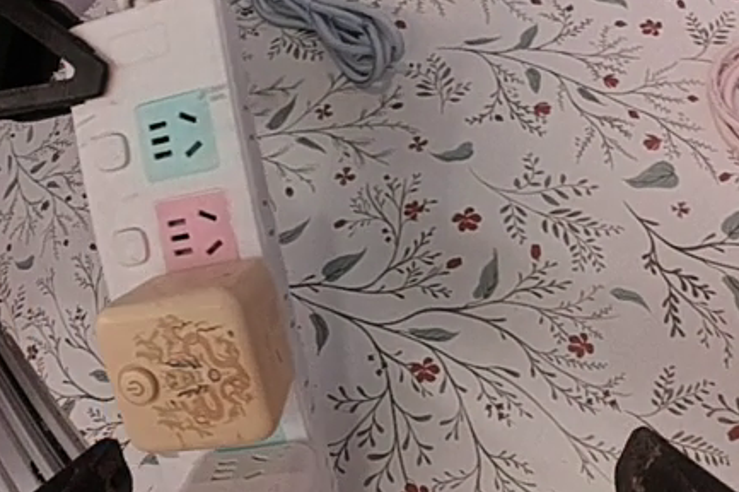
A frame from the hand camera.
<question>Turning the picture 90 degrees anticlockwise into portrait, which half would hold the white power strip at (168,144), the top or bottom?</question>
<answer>Bottom</answer>
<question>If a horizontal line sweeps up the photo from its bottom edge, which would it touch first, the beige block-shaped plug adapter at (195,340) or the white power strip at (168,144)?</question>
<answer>The beige block-shaped plug adapter</answer>
